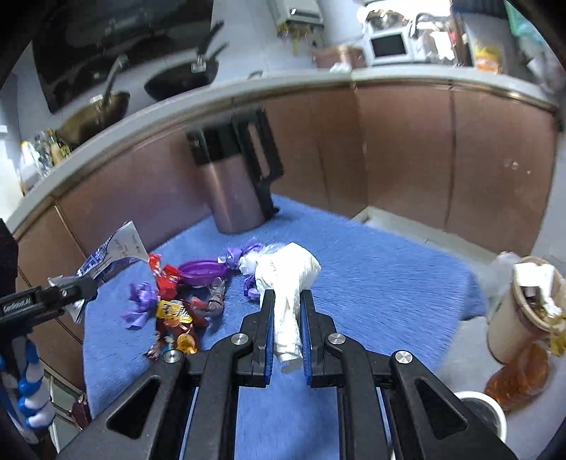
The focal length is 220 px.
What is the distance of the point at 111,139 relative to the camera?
14.11 inches

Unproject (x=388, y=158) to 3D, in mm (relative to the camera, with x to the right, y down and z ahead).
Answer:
(463, -377, 874)

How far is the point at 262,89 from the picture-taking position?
1.833 ft

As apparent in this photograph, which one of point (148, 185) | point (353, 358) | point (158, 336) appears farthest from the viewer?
point (148, 185)

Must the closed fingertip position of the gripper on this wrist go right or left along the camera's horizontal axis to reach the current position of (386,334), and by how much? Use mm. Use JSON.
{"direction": "right", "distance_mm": 108}

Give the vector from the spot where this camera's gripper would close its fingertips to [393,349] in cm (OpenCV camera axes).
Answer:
(11.1, 7.8, 6.3)

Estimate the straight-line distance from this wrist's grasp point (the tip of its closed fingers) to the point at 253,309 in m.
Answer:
0.175

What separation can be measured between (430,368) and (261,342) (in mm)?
197

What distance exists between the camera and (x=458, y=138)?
564 mm

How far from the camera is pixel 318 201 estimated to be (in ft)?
2.934

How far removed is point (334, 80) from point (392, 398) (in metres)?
0.974

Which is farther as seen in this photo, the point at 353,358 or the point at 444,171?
the point at 444,171

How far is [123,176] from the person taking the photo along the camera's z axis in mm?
419

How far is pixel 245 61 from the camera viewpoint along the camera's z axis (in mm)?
955

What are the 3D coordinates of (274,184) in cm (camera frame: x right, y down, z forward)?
(-4.5, -19.3, 73.8)

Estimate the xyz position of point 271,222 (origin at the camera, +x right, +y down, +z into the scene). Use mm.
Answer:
(-34, -40, 473)

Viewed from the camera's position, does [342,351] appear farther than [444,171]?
No

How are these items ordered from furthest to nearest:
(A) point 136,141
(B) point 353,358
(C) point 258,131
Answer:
(A) point 136,141
(C) point 258,131
(B) point 353,358

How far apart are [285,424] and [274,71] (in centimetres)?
155.5

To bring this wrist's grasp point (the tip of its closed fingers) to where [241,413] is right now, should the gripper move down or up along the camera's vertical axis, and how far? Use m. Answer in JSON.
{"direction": "down", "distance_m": 0.139}

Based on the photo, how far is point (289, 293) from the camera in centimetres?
12.7

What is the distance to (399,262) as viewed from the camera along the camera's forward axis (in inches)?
11.53

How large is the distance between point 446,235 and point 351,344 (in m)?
1.028

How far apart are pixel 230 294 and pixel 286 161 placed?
55.2cm

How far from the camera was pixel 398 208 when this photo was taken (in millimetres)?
985

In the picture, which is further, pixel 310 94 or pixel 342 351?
pixel 310 94

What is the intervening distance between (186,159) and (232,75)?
84.2 cm
